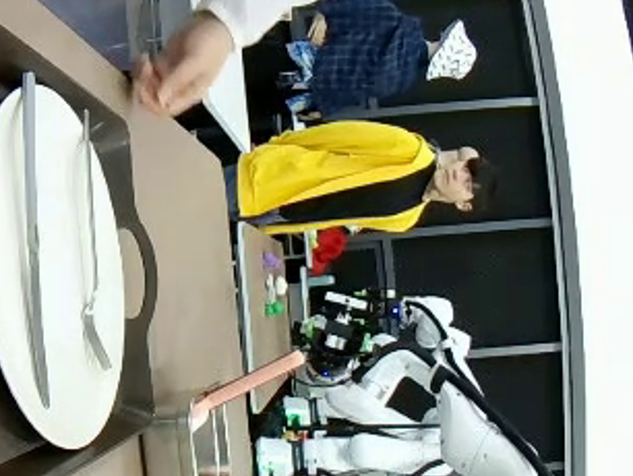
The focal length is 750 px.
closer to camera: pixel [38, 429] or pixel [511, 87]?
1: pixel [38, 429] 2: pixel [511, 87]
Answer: 1: pixel [38, 429]
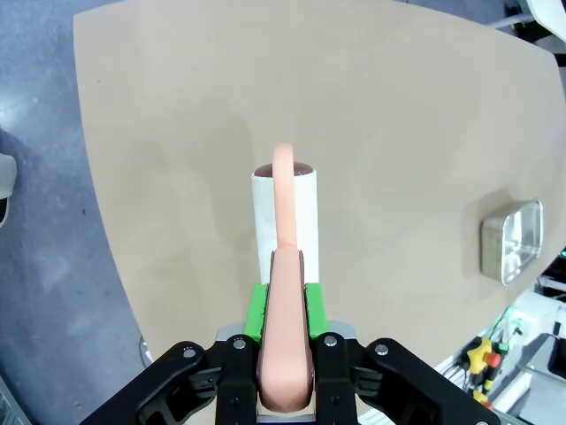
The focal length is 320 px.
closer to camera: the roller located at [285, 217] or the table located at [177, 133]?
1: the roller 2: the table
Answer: 1: the roller
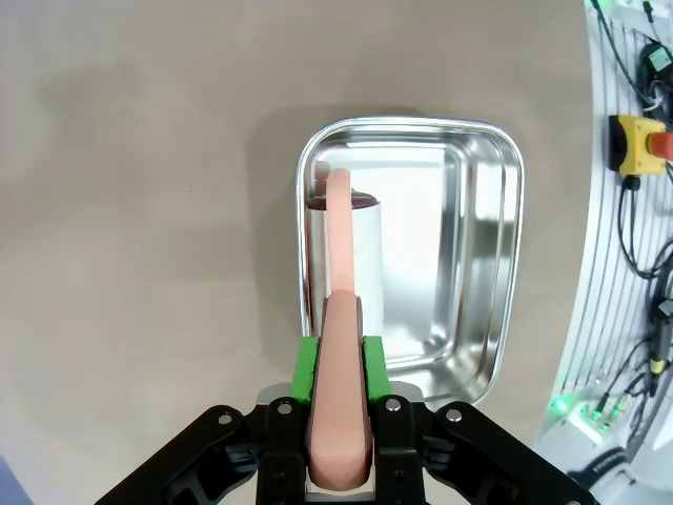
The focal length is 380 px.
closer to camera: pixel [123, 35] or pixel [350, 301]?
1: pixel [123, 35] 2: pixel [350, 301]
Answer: 2: pixel [350, 301]
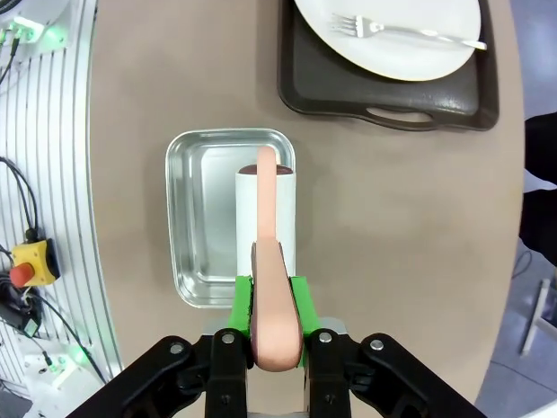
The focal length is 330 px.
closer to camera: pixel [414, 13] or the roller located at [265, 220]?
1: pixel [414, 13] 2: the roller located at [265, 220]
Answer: 2: the roller located at [265, 220]
